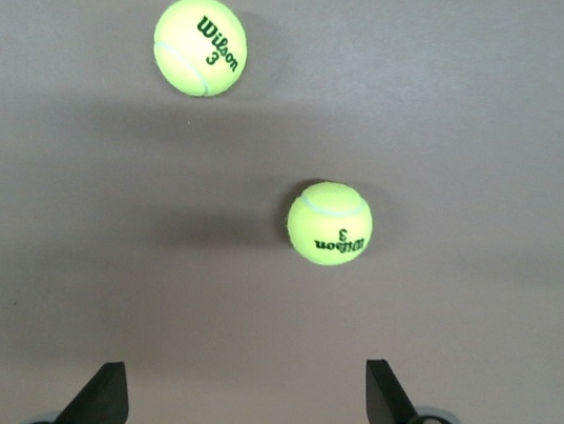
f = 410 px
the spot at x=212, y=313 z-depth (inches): 16
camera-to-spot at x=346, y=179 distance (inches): 14
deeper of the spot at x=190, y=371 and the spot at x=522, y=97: spot at x=190, y=371
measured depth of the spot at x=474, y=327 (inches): 16
